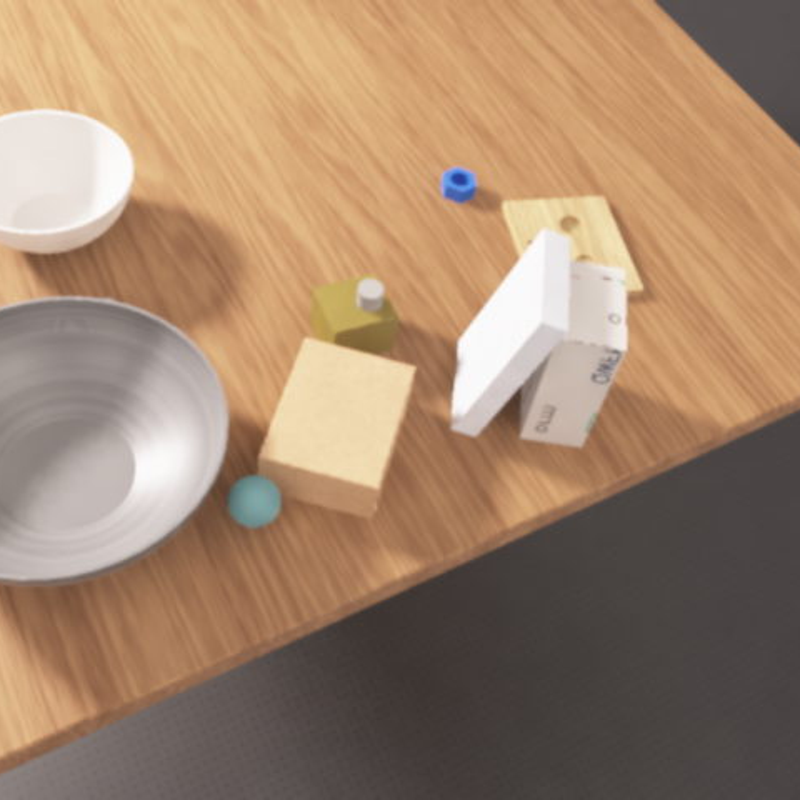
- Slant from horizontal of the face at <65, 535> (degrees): 22 degrees
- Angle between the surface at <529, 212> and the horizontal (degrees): 0 degrees
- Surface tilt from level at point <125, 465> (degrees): 0 degrees
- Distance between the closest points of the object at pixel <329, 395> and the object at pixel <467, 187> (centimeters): 25.9 centimetres
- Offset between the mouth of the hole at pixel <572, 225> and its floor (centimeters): 0.8 centimetres
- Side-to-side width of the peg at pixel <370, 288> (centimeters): 2.2 centimetres
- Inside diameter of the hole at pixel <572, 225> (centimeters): 2.7 centimetres
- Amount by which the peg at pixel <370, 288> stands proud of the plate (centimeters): 1.8 centimetres
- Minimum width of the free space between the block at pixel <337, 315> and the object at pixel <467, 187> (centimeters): 17.2 centimetres
